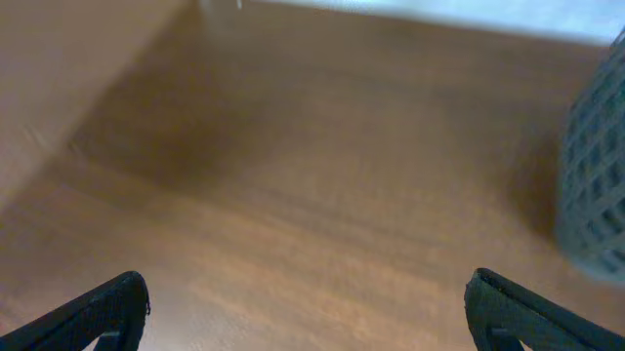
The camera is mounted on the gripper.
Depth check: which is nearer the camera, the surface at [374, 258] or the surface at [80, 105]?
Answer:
The surface at [374, 258].
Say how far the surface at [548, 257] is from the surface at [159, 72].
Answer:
Around 59.6 cm.
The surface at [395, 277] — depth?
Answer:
Around 33.1 cm.
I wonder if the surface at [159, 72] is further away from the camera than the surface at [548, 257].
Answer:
Yes.
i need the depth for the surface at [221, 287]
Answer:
Around 34.4 cm.
